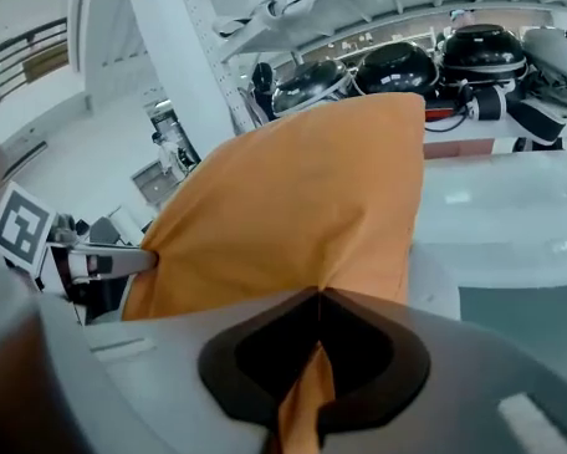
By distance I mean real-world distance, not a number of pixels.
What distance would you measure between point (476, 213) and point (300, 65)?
2.886ft

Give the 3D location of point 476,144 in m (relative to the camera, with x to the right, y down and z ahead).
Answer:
(1.039, -0.417, 0.629)

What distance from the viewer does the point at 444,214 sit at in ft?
1.841

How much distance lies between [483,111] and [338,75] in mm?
467

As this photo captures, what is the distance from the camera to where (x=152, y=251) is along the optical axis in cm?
22.2

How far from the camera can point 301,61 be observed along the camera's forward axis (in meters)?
0.815

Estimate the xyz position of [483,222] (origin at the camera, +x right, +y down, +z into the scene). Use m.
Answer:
(0.699, 0.012, 0.448)

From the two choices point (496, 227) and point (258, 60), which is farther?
point (258, 60)

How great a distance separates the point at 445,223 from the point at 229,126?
2.959 ft

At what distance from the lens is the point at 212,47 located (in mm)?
478

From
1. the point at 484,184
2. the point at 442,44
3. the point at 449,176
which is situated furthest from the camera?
the point at 449,176

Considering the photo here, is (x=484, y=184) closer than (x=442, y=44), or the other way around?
(x=442, y=44)

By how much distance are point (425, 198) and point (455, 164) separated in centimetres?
33.9

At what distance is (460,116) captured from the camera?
0.266 meters

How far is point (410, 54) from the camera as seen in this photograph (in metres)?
0.319

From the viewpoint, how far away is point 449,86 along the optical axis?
11.77 inches

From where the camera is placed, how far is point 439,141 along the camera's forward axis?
0.324 m

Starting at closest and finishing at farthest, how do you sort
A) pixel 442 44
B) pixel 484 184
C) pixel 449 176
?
1. pixel 442 44
2. pixel 484 184
3. pixel 449 176

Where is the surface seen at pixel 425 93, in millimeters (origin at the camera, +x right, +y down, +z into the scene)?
(347, -328, 312)

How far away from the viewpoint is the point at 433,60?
0.312 metres

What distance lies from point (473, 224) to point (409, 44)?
664 millimetres

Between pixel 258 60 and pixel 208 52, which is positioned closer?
pixel 208 52

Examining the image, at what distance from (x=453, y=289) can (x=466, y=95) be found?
20.21 inches
